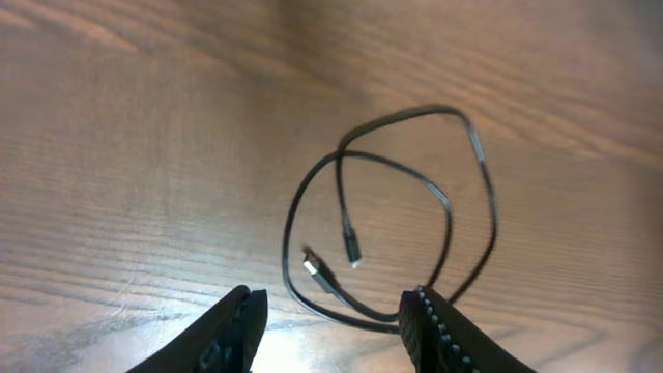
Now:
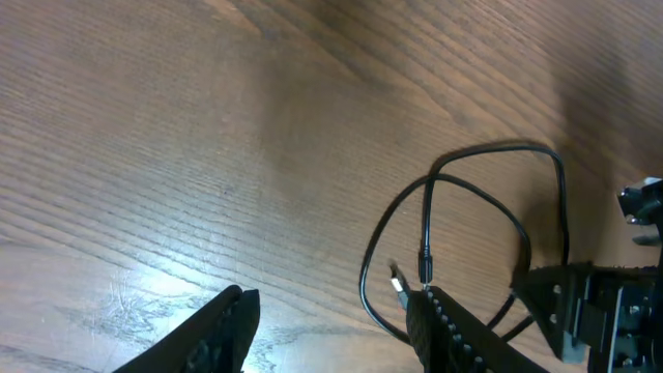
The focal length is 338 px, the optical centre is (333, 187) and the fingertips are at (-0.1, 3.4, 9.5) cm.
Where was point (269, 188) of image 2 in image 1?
[175, 197]
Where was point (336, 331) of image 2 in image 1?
[272, 327]
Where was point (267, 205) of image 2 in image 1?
[176, 214]
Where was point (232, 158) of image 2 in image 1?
[130, 174]
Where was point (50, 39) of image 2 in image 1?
out of view
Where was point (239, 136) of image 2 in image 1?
[133, 152]
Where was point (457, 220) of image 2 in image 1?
[376, 196]
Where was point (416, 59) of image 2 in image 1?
[300, 47]
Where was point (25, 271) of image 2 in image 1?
out of view
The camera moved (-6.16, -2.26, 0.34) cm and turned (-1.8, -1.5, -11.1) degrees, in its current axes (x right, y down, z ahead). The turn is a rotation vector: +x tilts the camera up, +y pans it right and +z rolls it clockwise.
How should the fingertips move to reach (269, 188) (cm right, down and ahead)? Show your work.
Same point in image 1: (175, 197)
Lens distortion: small
Without the rotation = (175, 197) rotated by (1.8, 1.5, 11.1) degrees = (187, 157)
Shift in x = 187 - 269 = -82 px
Pixels from centre = 187 - 333 = -146 px
Depth = (focal length · move right - pixels from centre · move ahead) / shift = (338 · (-6.16) - (-146) · 0.34) / (-82) = (-2082.08 - (-49.64)) / (-82) = -2032.44 / (-82) = 24.8 cm
Right of the camera = (x - centre x) · depth / focal length = (269 - 333) · 24.8 / 338 = -4.7 cm
Down from the camera = (y - centre y) · depth / focal length = (188 - 187) · 24.8 / 338 = 0.1 cm
Offset = (right, down, depth) - fingertips = (-4.7, 0.1, 24.8) - (-0.1, 3.4, 9.5) = (-4.6, -3.3, 15.3) cm
If I closed now, would that point be between the fingertips? no
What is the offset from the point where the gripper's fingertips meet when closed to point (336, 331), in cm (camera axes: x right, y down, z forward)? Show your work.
Same point in image 1: (272, 327)
Lens distortion: small
Without the rotation = (272, 327) rotated by (1.8, 1.5, 11.1) degrees = (257, 301)
Shift in x = 257 - 336 = -79 px
Pixels from centre = 257 - 333 = -76 px
Depth = (focal length · move right - pixels from centre · move ahead) / shift = (338 · (-6.16) - (-76) · 0.34) / (-79) = (-2082.08 - (-25.84)) / (-79) = -2056.24 / (-79) = 26.0 cm
Right of the camera = (x - centre x) · depth / focal length = (336 - 333) · 26.0 / 338 = 0.2 cm
Down from the camera = (y - centre y) · depth / focal length = (331 - 187) · 26.0 / 338 = 11.1 cm
Offset = (right, down, depth) - fingertips = (0.2, 11.1, 26.0) - (-0.1, 3.4, 9.5) = (0.3, 7.7, 16.5) cm
If I closed now, would that point be between the fingertips? no
